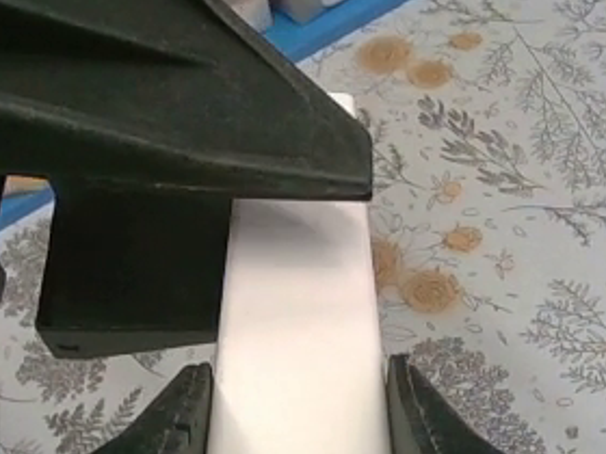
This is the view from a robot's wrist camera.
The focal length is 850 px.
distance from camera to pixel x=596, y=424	15.0 inches
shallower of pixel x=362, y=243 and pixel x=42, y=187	pixel x=362, y=243
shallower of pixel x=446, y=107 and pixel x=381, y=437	pixel x=381, y=437
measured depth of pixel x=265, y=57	6.1 inches
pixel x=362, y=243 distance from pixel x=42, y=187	16.8 inches
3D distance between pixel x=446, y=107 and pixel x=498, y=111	1.3 inches
